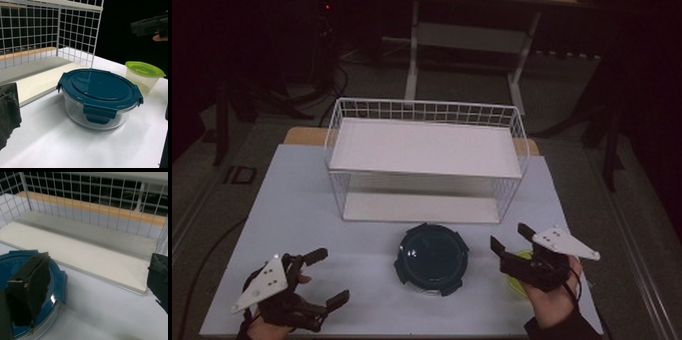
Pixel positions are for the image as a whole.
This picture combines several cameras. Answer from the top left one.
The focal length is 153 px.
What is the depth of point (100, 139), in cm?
25.5
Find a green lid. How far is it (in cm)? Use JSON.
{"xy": [143, 74], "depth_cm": 39.3}
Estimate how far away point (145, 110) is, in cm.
35.2
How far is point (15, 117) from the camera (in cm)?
8.5
